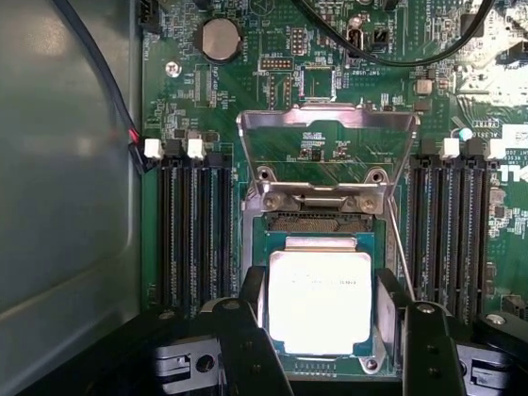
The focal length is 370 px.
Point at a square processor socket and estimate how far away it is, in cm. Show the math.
Position in the image: (320, 289)
Edge pixels: (320, 238), (320, 354)
Apparent span = 354 - 238 = 116 px
Real span: about 4.3 cm
Distance = focal length * real span / apparent span = 370 * 4.3 / 116 = 13.7 cm
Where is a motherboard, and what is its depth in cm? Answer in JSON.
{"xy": [252, 94], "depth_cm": 18.6}
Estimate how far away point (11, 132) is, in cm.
10.9
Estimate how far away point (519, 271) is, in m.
0.18
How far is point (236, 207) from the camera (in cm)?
18.8
